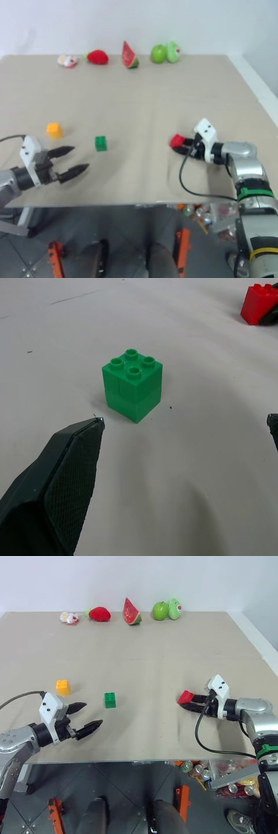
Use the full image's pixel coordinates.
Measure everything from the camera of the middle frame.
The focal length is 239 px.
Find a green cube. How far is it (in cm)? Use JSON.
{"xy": [133, 384], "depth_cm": 15.6}
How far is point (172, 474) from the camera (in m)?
0.154
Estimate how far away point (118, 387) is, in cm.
16.6
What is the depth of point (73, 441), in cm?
7.2
